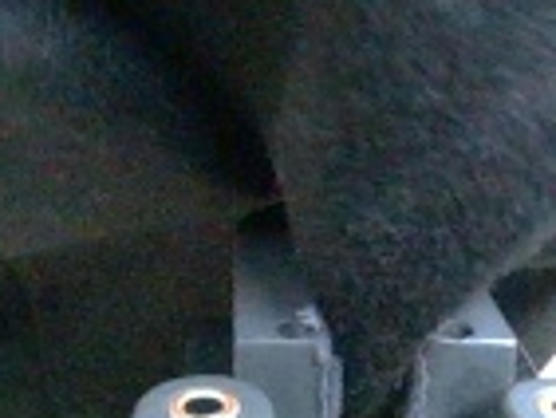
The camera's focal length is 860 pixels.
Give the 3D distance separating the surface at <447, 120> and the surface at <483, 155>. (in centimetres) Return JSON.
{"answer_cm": 0.5}
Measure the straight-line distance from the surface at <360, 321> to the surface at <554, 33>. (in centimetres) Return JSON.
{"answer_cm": 3.7}
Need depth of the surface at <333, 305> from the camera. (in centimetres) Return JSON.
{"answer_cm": 8.2}
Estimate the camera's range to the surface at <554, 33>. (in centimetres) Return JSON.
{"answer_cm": 9.0}
